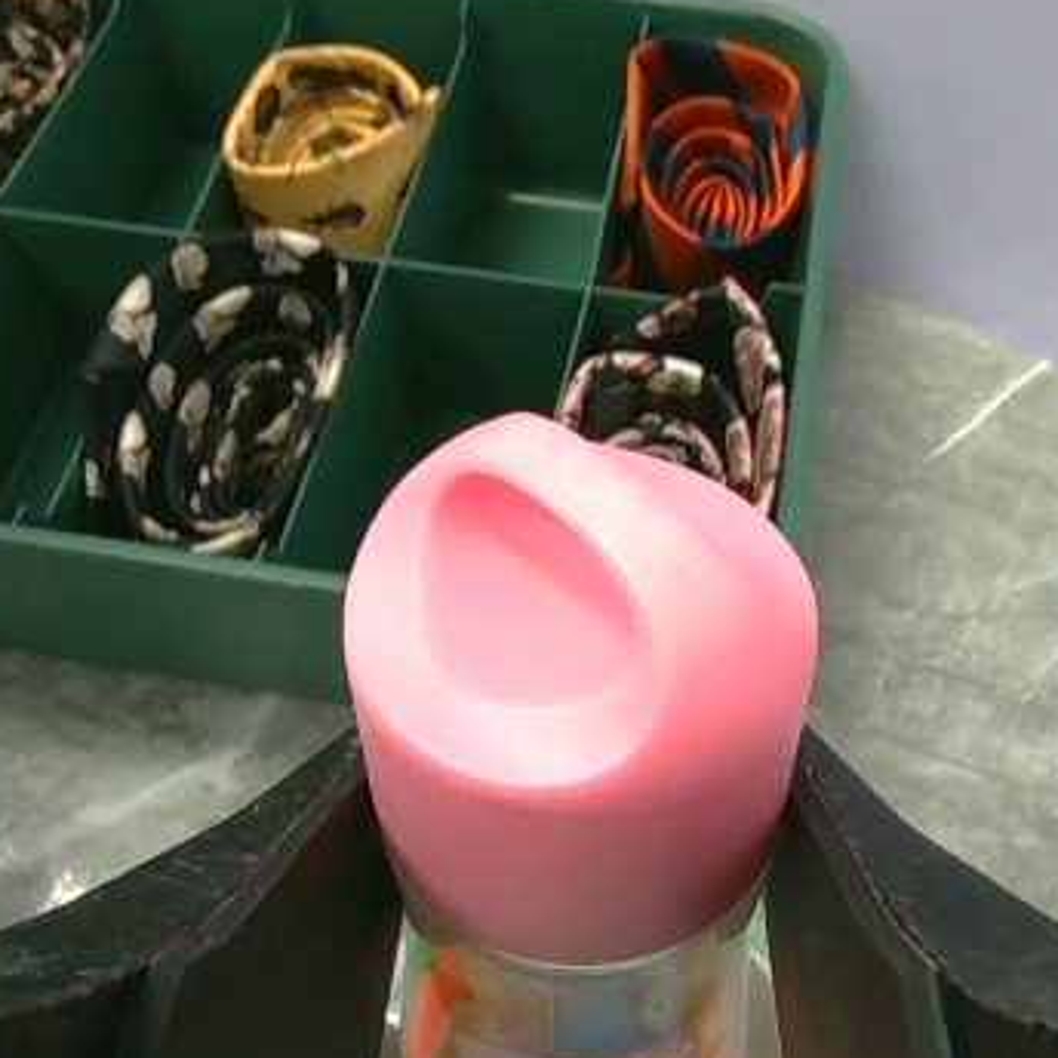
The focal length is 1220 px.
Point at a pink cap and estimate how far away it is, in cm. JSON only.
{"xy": [585, 635], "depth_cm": 10.3}
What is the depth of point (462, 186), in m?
0.418
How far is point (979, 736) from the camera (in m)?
0.351
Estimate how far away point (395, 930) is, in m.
0.132
